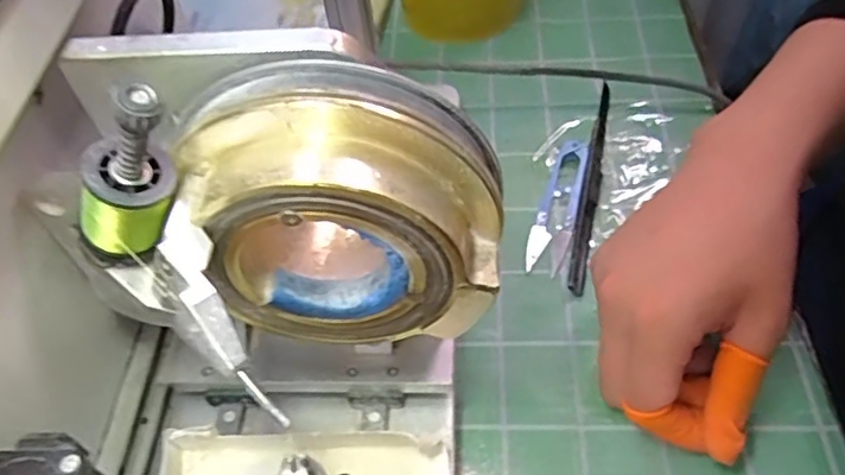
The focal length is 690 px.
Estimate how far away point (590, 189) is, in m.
0.437
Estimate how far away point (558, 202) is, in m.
0.433
